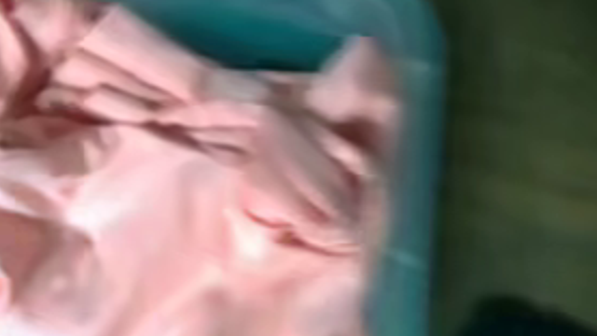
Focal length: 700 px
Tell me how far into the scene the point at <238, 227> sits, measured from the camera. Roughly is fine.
9 inches

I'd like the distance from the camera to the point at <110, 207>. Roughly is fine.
10 inches

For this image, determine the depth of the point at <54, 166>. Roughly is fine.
9 inches

